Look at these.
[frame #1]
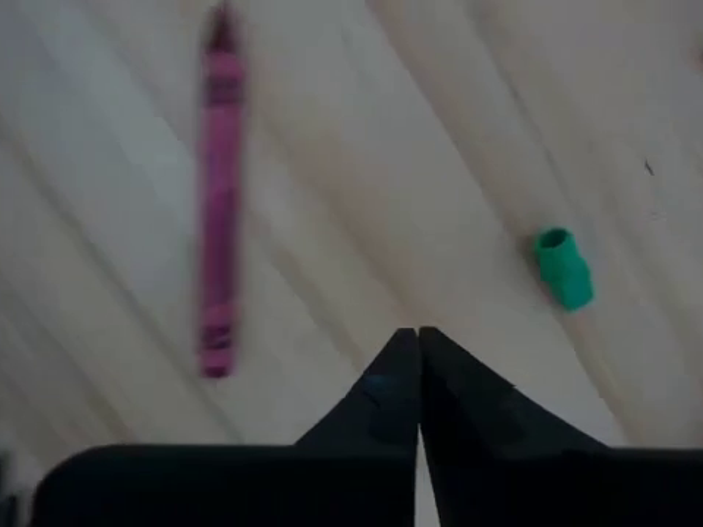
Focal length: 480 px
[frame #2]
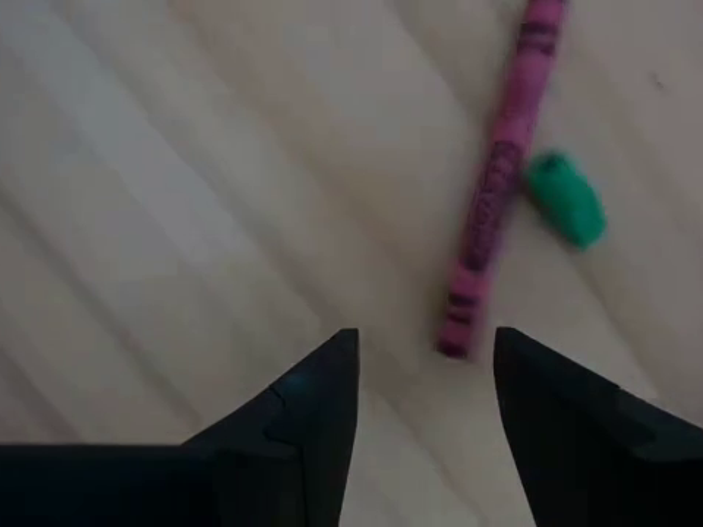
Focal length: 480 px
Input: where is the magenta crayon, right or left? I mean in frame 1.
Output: Left.
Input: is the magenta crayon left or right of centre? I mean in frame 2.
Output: Right.
